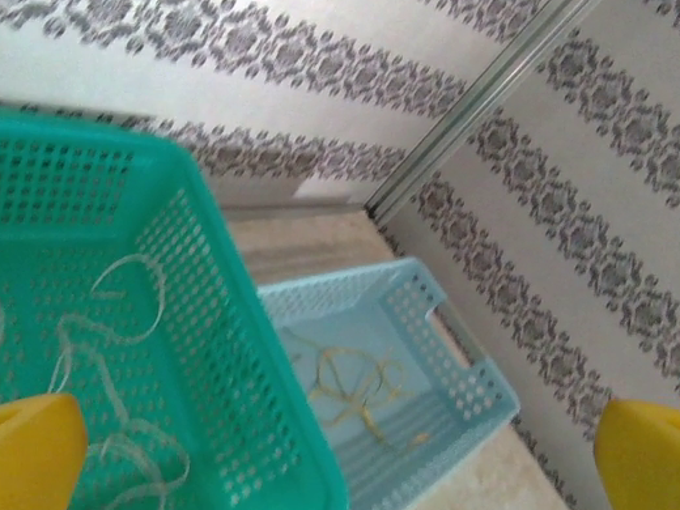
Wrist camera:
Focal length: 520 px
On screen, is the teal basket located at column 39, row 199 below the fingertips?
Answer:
No.
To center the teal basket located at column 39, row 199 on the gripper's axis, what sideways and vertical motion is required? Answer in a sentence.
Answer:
Move the gripper 10 inches to the left and 3 inches down.
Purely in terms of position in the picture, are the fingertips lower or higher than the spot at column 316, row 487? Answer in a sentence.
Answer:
In the picture, the fingertips appear higher than the spot at column 316, row 487.
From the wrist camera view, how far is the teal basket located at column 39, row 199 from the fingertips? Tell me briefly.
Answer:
16 inches, roughly.
